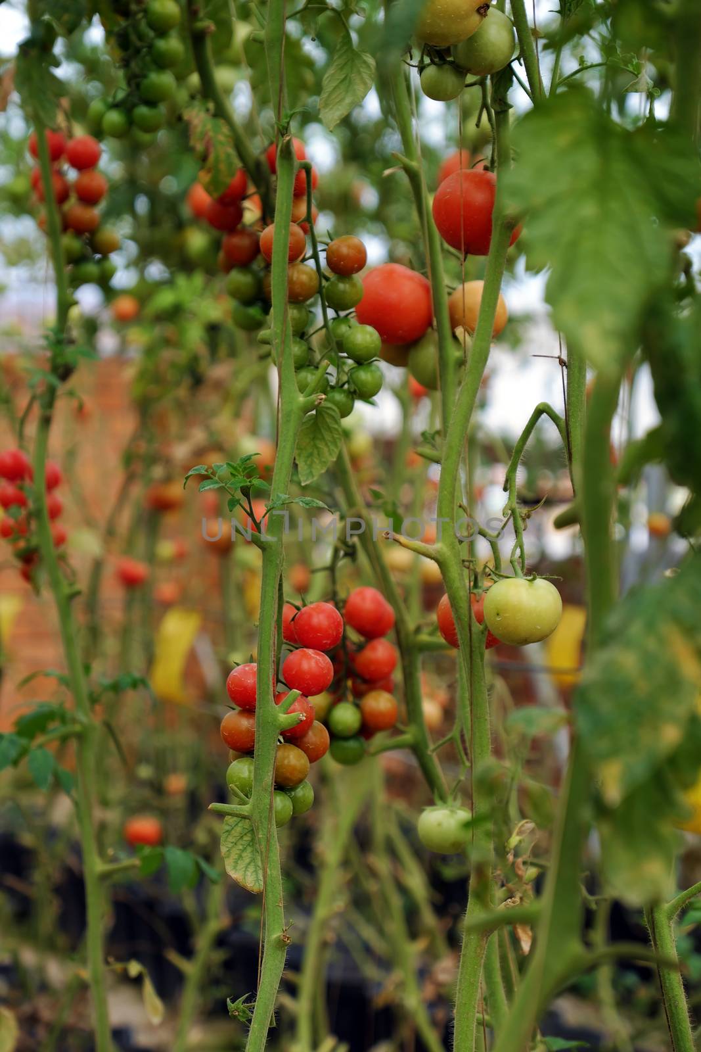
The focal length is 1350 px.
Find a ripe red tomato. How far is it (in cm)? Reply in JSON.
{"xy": [467, 210], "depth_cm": 98.9}
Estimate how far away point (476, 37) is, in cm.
94.0
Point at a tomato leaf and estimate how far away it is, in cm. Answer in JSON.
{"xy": [345, 81], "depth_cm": 99.0}
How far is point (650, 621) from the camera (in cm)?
69.1
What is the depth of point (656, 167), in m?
0.71
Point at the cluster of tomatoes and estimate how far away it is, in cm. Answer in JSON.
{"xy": [78, 206], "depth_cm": 135.4}
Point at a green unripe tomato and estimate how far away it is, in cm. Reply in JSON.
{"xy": [522, 610], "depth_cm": 91.3}
